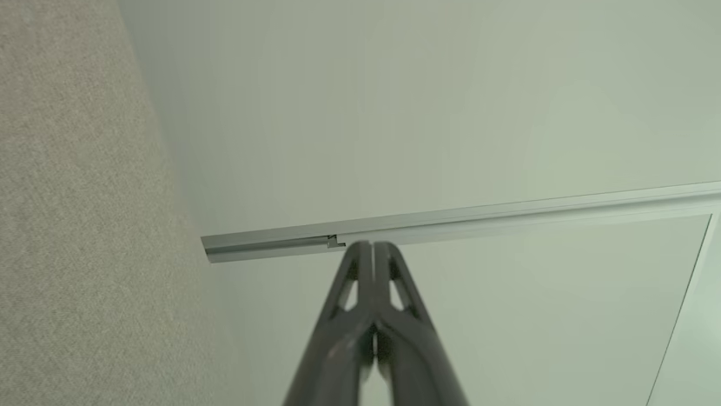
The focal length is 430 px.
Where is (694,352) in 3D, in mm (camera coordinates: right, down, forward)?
(877, 392, 1032)

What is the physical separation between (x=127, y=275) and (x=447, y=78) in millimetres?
555

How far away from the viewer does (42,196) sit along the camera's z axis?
0.742ft

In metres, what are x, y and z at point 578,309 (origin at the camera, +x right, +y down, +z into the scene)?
(0.506, 0.244, 0.943)

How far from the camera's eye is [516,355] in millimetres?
999

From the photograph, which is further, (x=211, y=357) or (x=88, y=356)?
(x=211, y=357)

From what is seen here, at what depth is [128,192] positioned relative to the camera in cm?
31.5

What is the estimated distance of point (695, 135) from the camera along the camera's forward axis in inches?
29.53

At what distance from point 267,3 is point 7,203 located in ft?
1.689

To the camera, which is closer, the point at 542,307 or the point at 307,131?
the point at 307,131

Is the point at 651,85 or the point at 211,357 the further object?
the point at 651,85

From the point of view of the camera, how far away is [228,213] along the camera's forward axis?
2.574 ft

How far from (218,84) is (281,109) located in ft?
0.328

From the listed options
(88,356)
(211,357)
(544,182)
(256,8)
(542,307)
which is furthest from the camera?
(542,307)

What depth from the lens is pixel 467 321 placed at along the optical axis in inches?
36.95

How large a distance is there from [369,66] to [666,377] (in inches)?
45.09

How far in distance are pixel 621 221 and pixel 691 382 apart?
66.3cm

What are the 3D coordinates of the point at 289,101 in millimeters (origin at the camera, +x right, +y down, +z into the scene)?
(-111, -163, 695)

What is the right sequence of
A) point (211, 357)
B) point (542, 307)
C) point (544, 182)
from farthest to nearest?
point (542, 307) > point (544, 182) > point (211, 357)

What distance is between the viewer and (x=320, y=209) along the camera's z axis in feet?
2.595

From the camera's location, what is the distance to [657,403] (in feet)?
3.698

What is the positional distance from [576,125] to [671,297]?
1.791ft

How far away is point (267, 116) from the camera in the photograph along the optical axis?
2.309 ft
